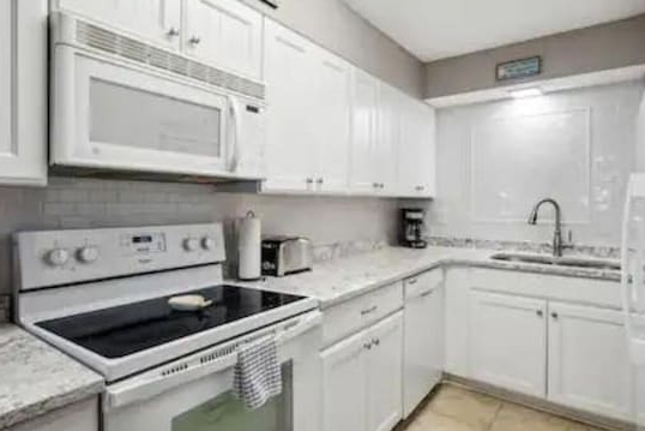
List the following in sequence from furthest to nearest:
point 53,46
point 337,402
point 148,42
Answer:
point 337,402 → point 148,42 → point 53,46

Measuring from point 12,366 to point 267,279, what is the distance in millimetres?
1103

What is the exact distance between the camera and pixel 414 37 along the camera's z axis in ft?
9.38

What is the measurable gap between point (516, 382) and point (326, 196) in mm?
1657

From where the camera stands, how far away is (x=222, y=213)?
6.60 ft

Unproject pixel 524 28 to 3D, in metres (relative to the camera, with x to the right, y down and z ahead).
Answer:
(1.31, -1.21, 2.66)

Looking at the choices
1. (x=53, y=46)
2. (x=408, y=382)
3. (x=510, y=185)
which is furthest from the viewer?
(x=510, y=185)

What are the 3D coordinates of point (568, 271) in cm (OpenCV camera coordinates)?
(142, 33, 239)

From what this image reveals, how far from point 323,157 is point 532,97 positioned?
6.25 feet

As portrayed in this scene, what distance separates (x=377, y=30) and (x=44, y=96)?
2.14 metres

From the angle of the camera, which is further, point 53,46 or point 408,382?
point 408,382

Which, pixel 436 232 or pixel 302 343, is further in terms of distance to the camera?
pixel 436 232

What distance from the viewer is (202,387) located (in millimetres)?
1148

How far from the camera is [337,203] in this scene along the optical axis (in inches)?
110

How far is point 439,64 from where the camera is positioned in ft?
10.6

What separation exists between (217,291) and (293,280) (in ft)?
1.26

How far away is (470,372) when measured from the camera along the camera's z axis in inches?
110

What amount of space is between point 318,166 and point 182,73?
893 millimetres

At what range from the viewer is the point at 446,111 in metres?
3.52

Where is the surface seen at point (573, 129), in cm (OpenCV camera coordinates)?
(179, -61, 292)

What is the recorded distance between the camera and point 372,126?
2.64m

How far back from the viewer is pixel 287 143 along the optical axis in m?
1.96
